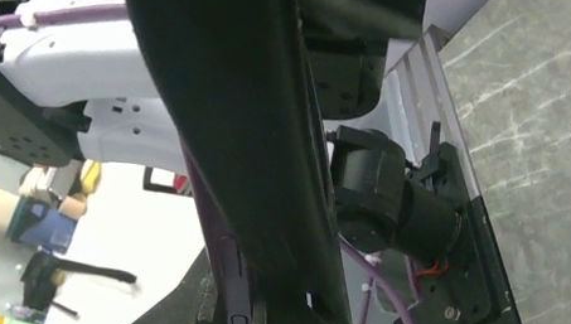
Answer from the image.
Input: What's the depth of the point at (231,199) in this frame (cm)? Roughly is fine.
Output: 8 centimetres.
Input: Along the viewing direction, how far away is the point at (314,290) (cm)? Roughly is fine.
Output: 10 centimetres.
Input: nearer the camera? the point at (439,222) or the point at (1,228)
Output: The point at (439,222).
Input: What's the length of the vector from the point at (231,199) to the point at (1,228) (cm)? Roughly is fine.
Output: 302 centimetres.
Input: Is the point at (474,121) farther from the camera than the point at (154,265), or is it the other way around?
Output: The point at (154,265).
Input: How far are the point at (314,290) and the point at (339,146) from each other (cm)? Roughly is fine.
Output: 35 centimetres.
Input: What's the camera's distance to the point at (339,146) (cm)? Roughly is fine.
Output: 45 centimetres.
Input: How far apart, point to point, are the point at (439,222) and the point at (474,121) (cm)? Roughly is fine.
Output: 13 centimetres.
